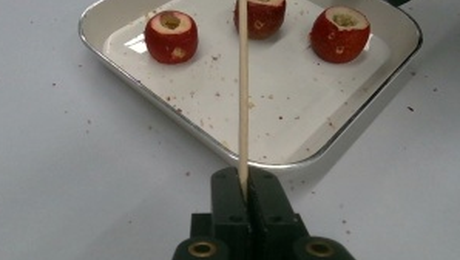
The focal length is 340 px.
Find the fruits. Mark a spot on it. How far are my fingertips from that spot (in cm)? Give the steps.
Where the fingertips would meet: at (235, 198), depth ≈ 11.4 cm
Fruits: at (170, 36), depth ≈ 17.3 cm
Ahead = object depth - fingertip depth = 17.3 - 11.4 = 5.9 cm
Right of the fingertips ≈ -2.9 cm
Down from the fingertips ≈ -8.0 cm
Distance = sqrt(ahead^2 + right^2 + down^2) = sqrt(5.9^2 + (-2.9)^2 + (-8.0)^2) = 10.4 cm
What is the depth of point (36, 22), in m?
0.208
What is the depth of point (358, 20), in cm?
18.3
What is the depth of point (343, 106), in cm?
17.6
